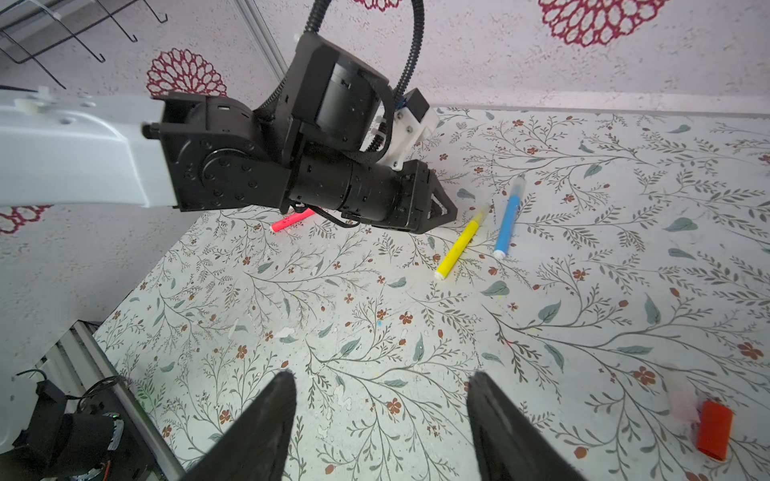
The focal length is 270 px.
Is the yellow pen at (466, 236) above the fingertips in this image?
yes
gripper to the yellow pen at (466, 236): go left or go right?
right
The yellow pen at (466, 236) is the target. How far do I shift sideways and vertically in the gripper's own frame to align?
4.9 inches to the right; 3.5 inches down
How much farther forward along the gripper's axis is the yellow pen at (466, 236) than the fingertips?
11.1 inches
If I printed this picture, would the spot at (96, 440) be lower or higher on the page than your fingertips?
lower
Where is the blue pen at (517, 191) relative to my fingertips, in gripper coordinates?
8.2 inches to the right; 1.6 inches down; 12.9 inches forward
